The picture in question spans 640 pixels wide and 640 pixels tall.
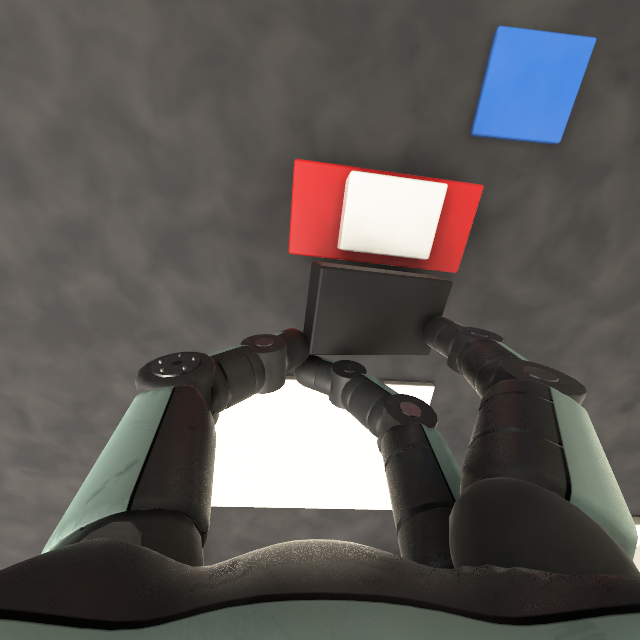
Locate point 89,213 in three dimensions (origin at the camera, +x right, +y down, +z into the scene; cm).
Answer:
(-18.8, -8.7, 18.4)

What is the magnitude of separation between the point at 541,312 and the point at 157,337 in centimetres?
38.0

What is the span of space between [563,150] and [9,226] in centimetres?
45.1

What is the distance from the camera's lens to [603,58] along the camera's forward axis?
159 millimetres

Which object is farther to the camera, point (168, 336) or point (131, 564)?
point (168, 336)

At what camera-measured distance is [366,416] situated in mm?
110

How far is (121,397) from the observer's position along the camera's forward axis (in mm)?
244

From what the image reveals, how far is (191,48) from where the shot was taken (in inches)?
6.00

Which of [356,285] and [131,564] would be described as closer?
[131,564]

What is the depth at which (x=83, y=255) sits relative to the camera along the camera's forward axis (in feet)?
0.64

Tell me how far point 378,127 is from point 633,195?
0.22m

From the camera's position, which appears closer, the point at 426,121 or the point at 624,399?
the point at 426,121

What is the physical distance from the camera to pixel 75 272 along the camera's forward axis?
0.653ft

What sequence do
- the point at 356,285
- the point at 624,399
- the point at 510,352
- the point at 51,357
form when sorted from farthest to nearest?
the point at 624,399 → the point at 51,357 → the point at 356,285 → the point at 510,352

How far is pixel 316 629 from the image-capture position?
0.063 feet

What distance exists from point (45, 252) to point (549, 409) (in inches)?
13.18

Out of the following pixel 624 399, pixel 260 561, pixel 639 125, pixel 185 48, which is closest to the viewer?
pixel 260 561

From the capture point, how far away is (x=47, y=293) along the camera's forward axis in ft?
0.67

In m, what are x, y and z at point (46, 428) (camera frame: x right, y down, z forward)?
(-0.310, 0.123, 0.255)

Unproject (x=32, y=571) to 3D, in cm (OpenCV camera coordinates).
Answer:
(-3.4, 3.0, 2.7)

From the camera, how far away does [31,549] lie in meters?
0.33

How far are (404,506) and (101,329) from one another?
28.3 cm

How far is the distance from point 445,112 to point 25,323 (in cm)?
40.7
